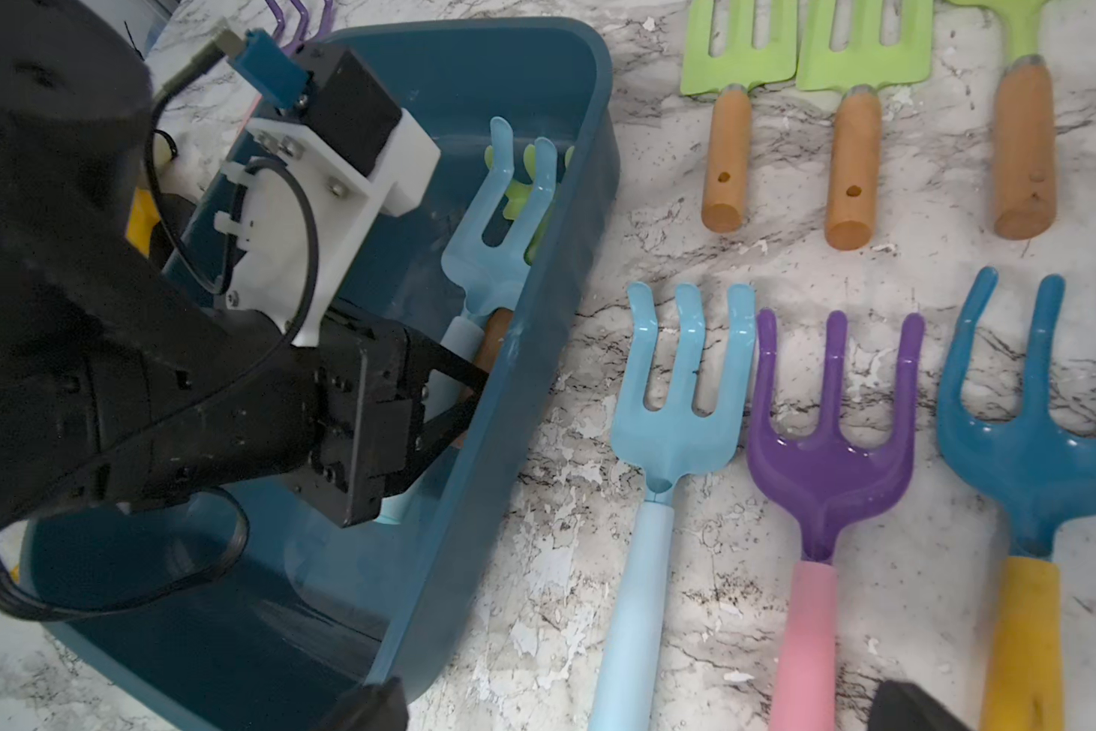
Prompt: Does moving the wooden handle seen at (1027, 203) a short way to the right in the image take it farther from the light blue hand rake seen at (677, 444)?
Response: Yes

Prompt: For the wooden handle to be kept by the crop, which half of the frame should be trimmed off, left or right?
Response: Left

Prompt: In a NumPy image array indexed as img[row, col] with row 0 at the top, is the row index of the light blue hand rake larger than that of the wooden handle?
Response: Yes

